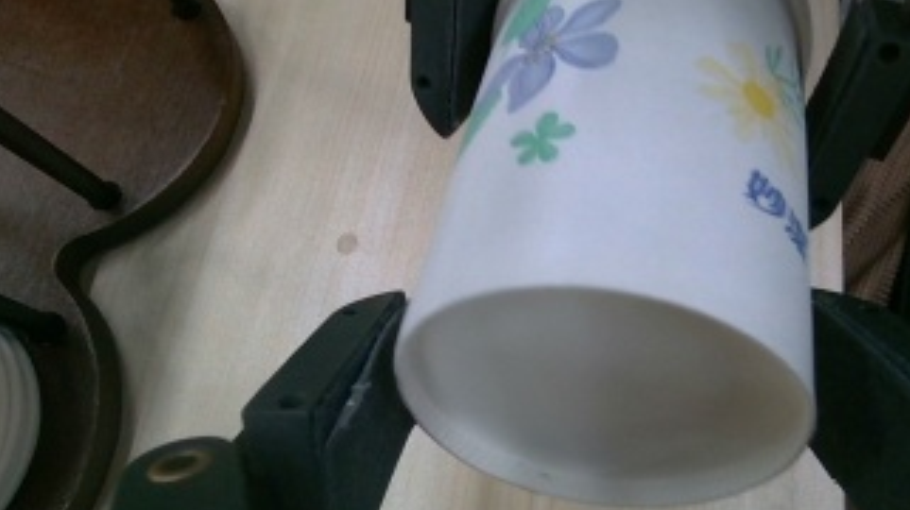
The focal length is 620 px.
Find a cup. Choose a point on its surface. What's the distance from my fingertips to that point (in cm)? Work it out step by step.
Where the fingertips would meet: at (600, 327), depth ≈ 11.2 cm
Cup: at (605, 349), depth ≈ 7.1 cm
Forward = object depth - fingertip depth = 7.1 - 11.2 = -4.1 cm
Right of the fingertips ≈ -0.3 cm
Down from the fingertips ≈ 0.0 cm
Straight-line distance = √(forward² + right² + down²) = √((-4.1)² + (-0.3)² + 0.0²) = 4.1 cm
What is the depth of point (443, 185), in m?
0.19
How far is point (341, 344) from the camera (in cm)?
7.8
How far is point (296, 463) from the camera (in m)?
0.06
